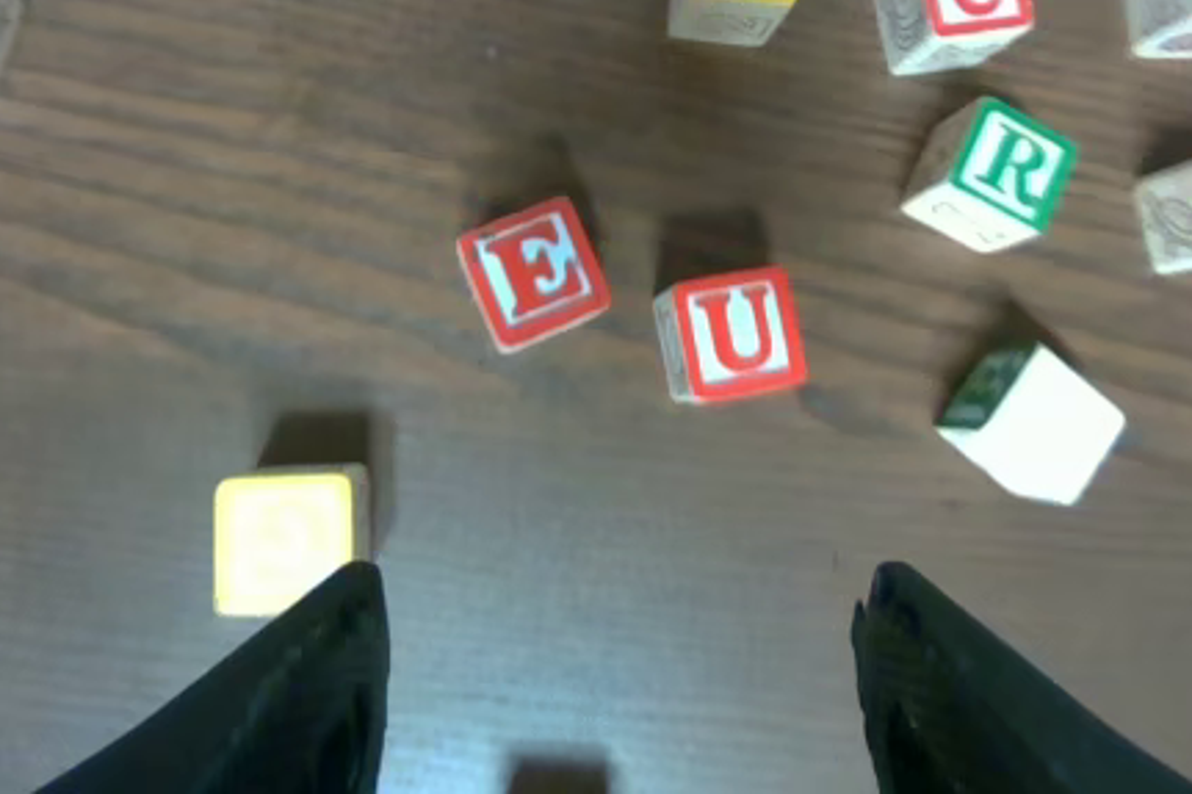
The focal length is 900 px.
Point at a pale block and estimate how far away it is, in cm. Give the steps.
Location: (1032, 421)
Edge pixels: (974, 374), (1094, 476)
Span in pixels = √((1094 − 974)² + (476 − 374)²) = 157 px
Actual span ≈ 3.9 cm
Distance from the camera = focal length × actual span / span in pixels = 900 × 3.9 / 157 = 22.4 cm
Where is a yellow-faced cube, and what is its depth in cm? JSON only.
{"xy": [294, 513], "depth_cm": 20.7}
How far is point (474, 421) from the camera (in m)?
0.244
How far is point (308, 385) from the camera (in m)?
0.239
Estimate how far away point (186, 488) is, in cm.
23.3
